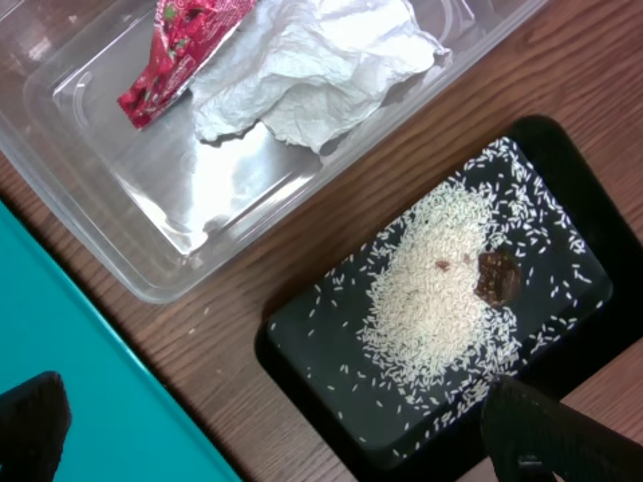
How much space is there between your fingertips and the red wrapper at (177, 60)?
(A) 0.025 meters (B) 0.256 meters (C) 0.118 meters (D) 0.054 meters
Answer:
B
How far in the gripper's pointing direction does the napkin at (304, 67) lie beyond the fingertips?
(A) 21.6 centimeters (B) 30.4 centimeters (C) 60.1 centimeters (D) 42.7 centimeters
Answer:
A
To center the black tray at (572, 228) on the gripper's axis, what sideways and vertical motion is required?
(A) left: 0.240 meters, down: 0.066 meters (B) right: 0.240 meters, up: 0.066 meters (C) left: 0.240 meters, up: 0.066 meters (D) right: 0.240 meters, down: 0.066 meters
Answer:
D
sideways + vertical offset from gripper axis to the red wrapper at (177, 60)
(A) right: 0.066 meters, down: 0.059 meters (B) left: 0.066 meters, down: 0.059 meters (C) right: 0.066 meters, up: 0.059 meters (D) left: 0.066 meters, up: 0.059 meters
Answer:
D
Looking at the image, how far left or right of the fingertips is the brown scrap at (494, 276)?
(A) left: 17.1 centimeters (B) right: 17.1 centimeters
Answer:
B
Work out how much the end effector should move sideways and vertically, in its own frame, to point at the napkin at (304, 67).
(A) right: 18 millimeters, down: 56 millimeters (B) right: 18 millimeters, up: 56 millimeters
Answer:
B
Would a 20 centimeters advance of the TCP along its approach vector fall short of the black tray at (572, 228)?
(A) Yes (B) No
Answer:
A
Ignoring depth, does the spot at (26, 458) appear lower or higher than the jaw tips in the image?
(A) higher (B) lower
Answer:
B
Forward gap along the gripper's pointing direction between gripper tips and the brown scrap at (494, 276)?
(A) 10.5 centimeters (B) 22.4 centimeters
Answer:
B
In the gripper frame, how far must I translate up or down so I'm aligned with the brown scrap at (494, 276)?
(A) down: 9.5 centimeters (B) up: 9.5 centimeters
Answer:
A
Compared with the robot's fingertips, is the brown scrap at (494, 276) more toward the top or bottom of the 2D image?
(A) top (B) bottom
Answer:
A
